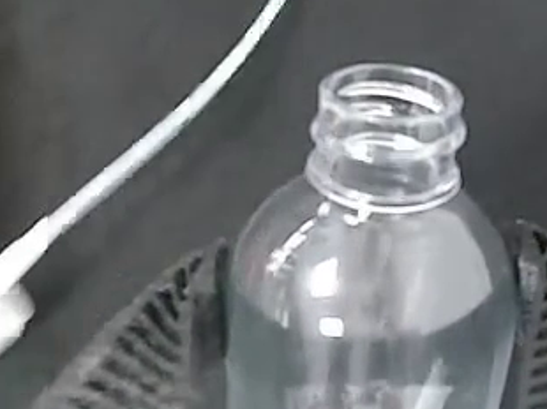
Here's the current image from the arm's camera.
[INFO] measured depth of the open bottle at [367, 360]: 112 mm.
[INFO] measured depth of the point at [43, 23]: 203 mm.
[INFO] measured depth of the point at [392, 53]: 190 mm.
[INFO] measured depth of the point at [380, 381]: 113 mm.
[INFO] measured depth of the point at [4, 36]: 204 mm.
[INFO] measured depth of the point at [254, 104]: 192 mm.
